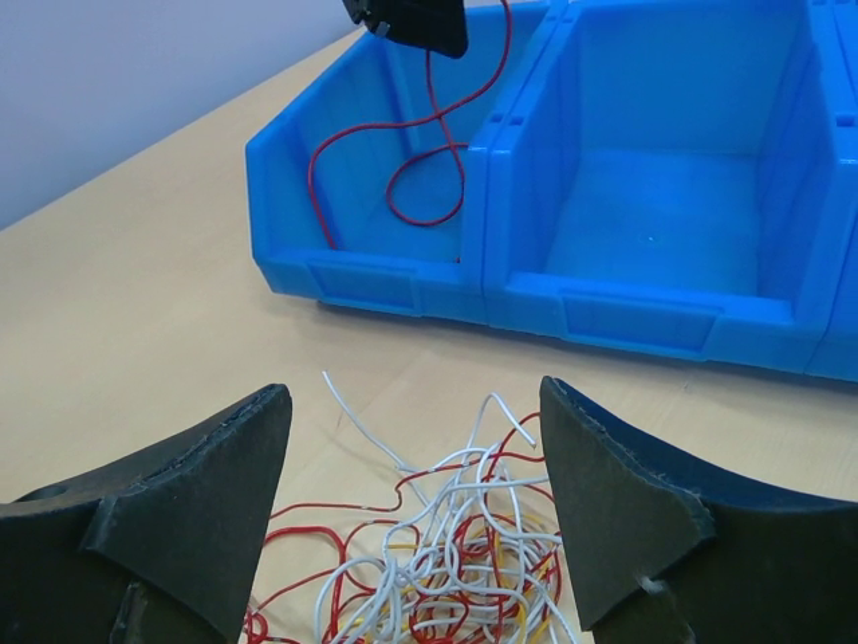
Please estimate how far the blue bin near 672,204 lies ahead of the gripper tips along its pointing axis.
Approximately 22cm.

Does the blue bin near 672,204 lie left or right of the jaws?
Going by the photo, right.

